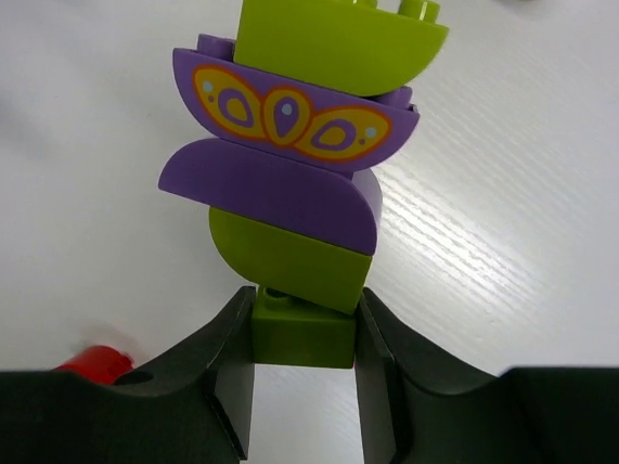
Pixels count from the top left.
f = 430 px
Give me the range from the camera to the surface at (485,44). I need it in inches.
9.2 in
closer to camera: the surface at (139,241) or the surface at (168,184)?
the surface at (168,184)
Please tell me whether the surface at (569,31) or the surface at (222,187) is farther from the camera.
the surface at (569,31)
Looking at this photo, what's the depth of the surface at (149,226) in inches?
10.2 in
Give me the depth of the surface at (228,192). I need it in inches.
4.6 in
